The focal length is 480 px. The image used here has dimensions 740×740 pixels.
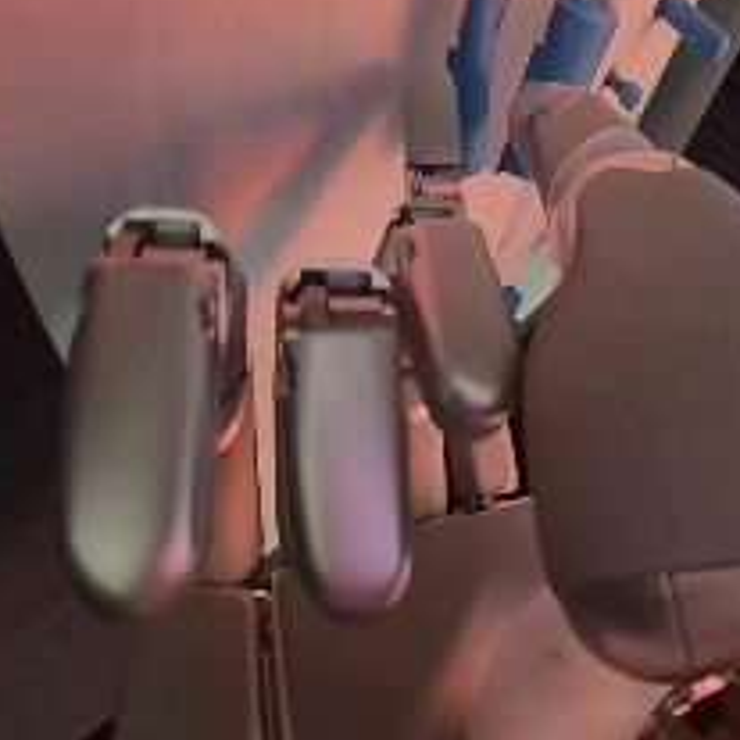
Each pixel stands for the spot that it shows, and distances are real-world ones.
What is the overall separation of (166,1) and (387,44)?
6.3cm

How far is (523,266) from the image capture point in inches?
13.16

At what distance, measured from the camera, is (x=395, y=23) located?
4.51 inches

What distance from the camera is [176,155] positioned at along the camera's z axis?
0.104m

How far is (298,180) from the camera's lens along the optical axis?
0.442 ft

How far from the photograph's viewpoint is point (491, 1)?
4.27 inches

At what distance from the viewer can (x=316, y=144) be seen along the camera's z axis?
129 millimetres

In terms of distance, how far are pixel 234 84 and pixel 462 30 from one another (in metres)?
0.062

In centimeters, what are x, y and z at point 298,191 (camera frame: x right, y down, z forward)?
(-2.2, -4.1, 13.8)

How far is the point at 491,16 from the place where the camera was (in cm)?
11.1

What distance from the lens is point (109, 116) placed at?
87mm

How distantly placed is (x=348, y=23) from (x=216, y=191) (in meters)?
0.047

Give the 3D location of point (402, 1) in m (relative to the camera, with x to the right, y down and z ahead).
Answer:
(0.005, -0.076, 0.111)

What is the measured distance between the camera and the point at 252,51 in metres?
0.097

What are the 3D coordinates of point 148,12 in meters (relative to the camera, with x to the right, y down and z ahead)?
(-0.045, -0.049, 0.077)
